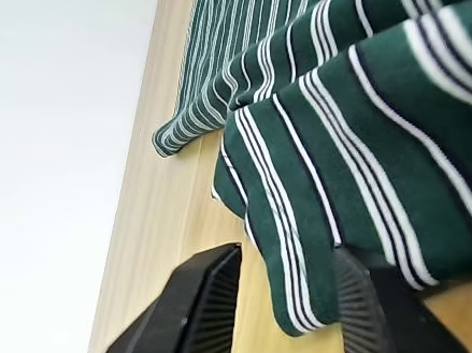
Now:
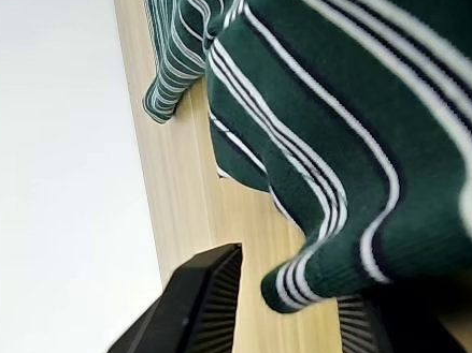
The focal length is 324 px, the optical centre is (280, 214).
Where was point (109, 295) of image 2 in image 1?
[47, 305]
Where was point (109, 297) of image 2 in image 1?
[46, 308]
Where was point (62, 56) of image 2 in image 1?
[93, 76]
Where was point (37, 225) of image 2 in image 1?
[4, 218]
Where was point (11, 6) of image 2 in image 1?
[63, 20]
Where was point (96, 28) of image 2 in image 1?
[133, 63]
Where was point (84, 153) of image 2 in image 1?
[78, 165]
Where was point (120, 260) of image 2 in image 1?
[73, 273]
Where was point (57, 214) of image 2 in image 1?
[29, 212]
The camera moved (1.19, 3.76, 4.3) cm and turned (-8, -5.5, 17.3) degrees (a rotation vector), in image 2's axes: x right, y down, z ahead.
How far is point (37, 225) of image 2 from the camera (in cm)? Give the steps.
In image 1: (4, 218)
Lens distortion: small
With the camera's turn undone = (4, 218) rotated by (8, 5.5, -17.3) degrees = (61, 246)
Parallax in x = 61 - 37 = 24 px
Pixels from centre = 61 - 280 = -219 px
Depth = (focal length * move right - pixels from centre * move ahead) / parallax = (324 * 1.19 - (-219) * 4.3) / 24 = (385.56 - (-941.7)) / 24 = 1327.26 / 24 = 55.3 cm
